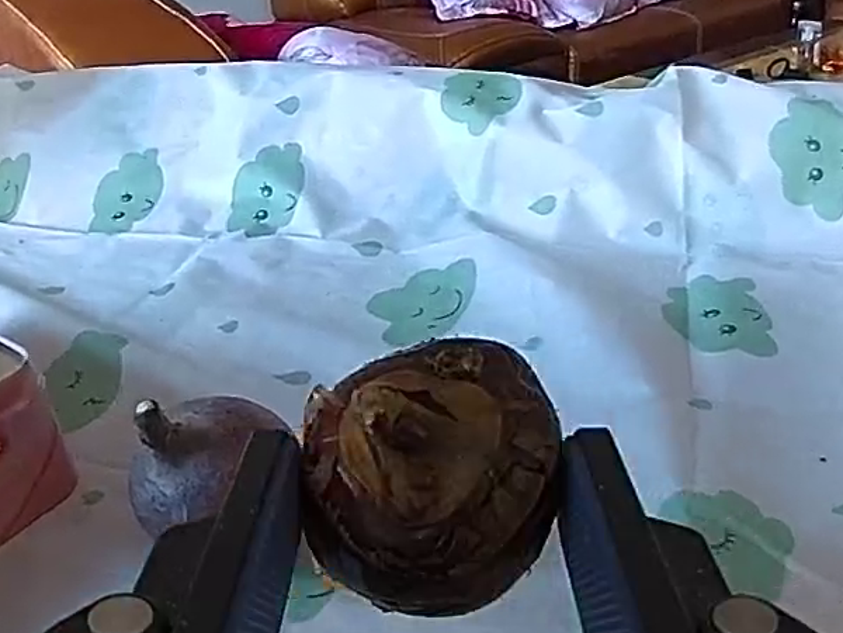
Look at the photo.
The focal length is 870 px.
If a gripper meant to grasp the rightmost of the dark brown wrinkled fruit @ (432, 495) or the purple fruit @ (190, 445) in the image slipped onto the other one, which did it end up grasping?
A) the purple fruit B) the dark brown wrinkled fruit
=> A
Suppose someone at the camera is told the dark brown wrinkled fruit @ (432, 495) is leftward of the purple fruit @ (190, 445). Were they told the truth?
A) yes B) no
=> B
